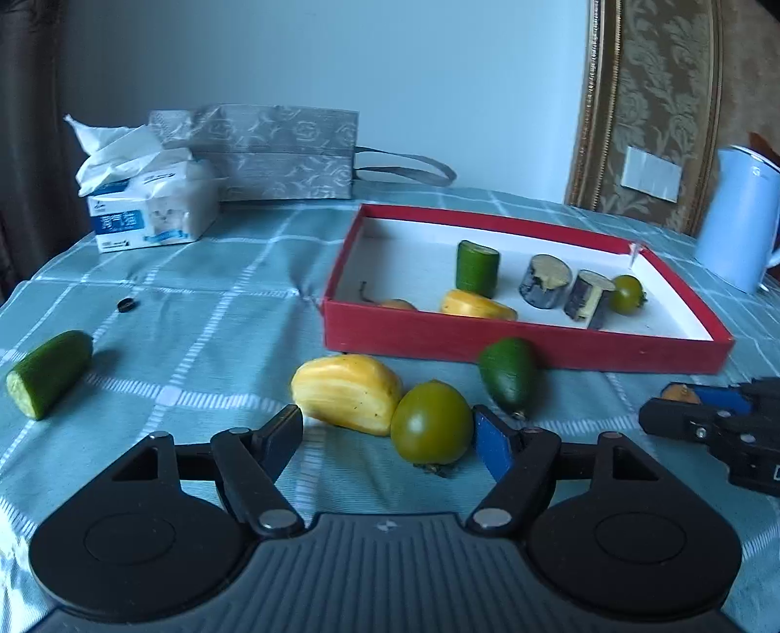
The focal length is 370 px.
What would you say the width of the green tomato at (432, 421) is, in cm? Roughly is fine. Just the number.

4

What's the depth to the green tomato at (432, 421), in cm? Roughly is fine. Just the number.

14

